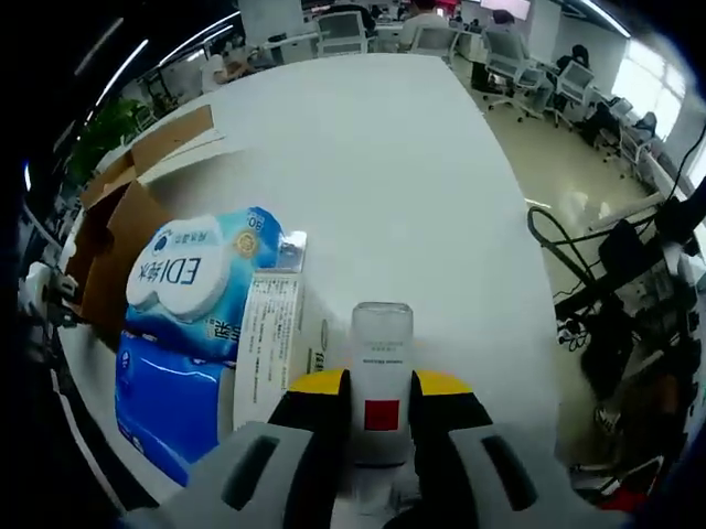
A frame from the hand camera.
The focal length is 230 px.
Depth estimate for the red square label at pixel (382,416), please. Use centimeters. Round it. -> That's 9 centimetres.
Where along the depth axis is the slim white carton at pixel (265,344), counting from the camera (centimeters)? Round it. -> Somewhere near 10 centimetres.
Find the distance between the blue-and-white soft tissue pack at pixel (193,303) and the camera. Use centimeters. Round it. -> Its depth is about 10 centimetres.
